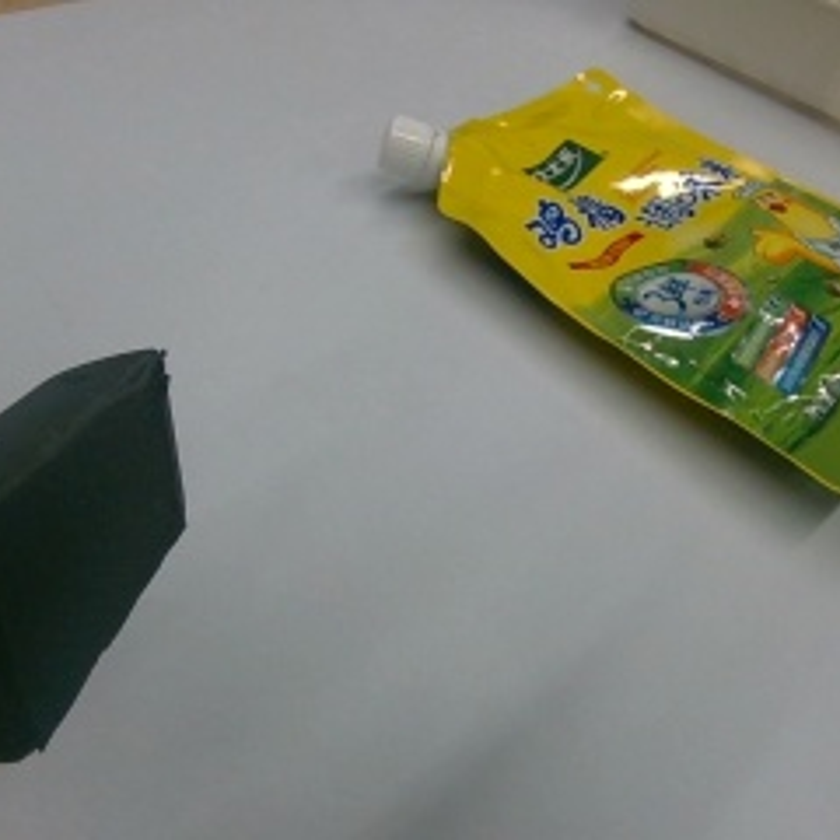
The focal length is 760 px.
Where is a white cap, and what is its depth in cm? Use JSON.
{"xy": [414, 145], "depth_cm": 26.0}
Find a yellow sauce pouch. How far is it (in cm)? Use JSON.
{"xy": [740, 281], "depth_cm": 23.9}
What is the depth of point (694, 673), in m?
0.169
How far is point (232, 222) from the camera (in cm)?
25.5
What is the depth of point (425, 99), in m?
0.334
